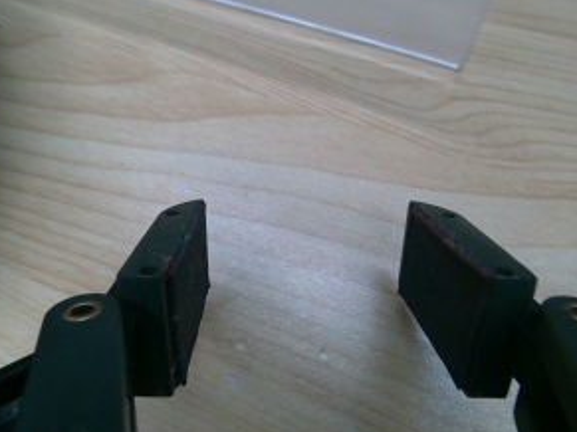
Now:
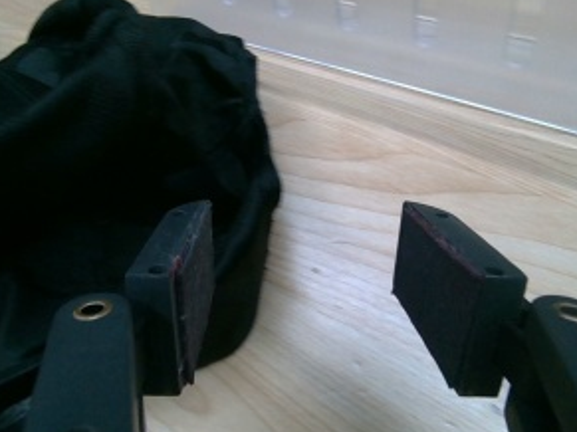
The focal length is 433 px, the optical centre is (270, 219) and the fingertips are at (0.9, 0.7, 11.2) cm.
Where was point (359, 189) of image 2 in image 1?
[112, 118]
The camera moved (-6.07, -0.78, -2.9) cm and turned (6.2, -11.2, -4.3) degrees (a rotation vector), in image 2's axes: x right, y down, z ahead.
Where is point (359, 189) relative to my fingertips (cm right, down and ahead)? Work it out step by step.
Match in image 1: (112, 118)
Lens distortion: small
Corrected for the turn = (112, 118) rotated by (-6.2, 11.2, 4.3) degrees = (210, 162)
Shift in x = 210 − 359 = -149 px
Pixels from centre = 210 − 270 = -60 px
Depth = (focal length × move right − pixels from centre × move ahead) ÷ shift = (433 × (-6.07) − (-60) × (-2.9)) ÷ (-149) = (-2628.31 − 174) ÷ (-149) = -2802.31 ÷ (-149) = 18.8 cm
Right of the camera = (x − centre x) × depth ÷ focal length = (359 − 270) × 18.8 ÷ 433 = 3.9 cm
Down from the camera = (y − centre y) × depth ÷ focal length = (189 − 219) × 18.8 ÷ 433 = -1.3 cm
Offset = (right, down, depth) − fingertips = (3.9, -1.3, 18.8) − (0.9, 0.7, 11.2) = (3.0, -2.0, 7.6) cm
Between the fingers? no
